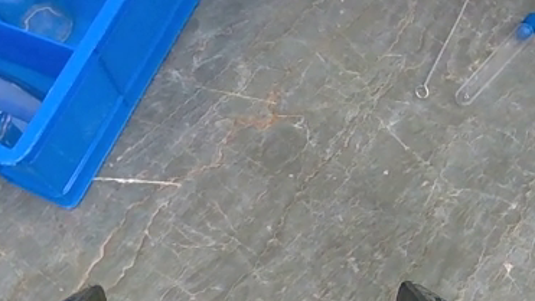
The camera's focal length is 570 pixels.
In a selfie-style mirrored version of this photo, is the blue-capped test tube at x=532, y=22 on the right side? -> no
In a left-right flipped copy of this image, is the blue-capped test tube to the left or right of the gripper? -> left
